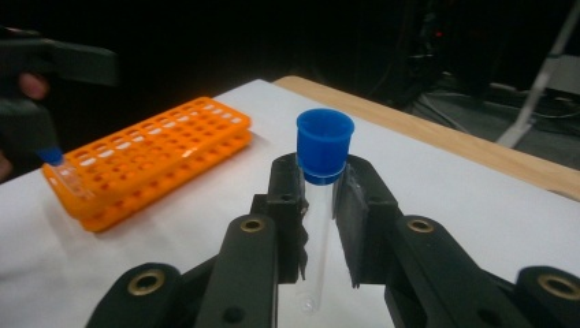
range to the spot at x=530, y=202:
0.33 m
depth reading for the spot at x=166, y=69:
1.12 m
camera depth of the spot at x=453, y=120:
1.65 m
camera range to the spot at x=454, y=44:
1.83 m
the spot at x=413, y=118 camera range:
0.52 m
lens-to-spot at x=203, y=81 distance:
1.28 m
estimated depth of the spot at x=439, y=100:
1.83 m
